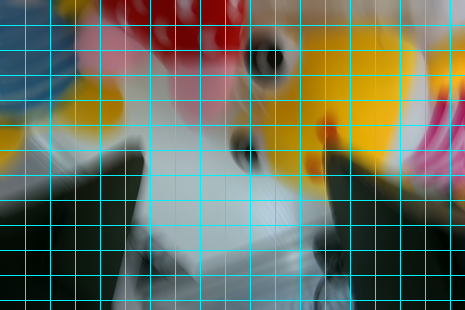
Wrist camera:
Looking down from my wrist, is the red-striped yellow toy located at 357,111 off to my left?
no

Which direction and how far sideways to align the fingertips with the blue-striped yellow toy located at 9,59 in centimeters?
left by 11.0 centimeters

